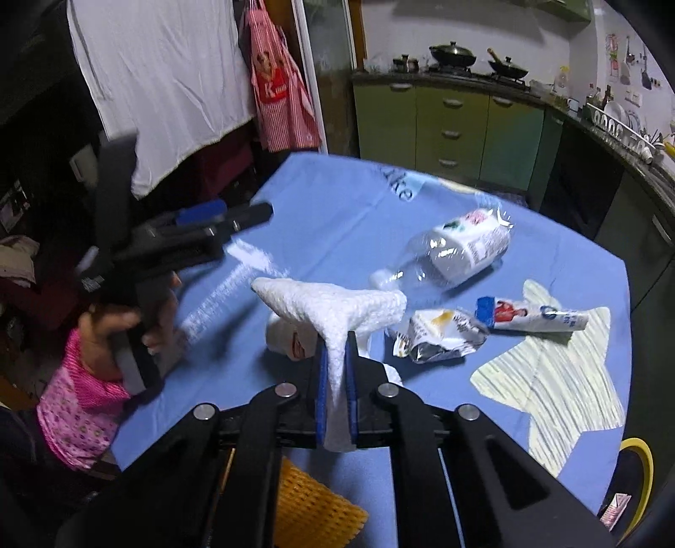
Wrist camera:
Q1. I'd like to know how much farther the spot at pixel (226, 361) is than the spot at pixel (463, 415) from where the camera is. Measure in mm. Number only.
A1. 173

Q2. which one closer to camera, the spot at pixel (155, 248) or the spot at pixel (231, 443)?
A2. spot at pixel (231, 443)

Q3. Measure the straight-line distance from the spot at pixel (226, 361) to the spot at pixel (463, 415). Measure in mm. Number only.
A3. 231

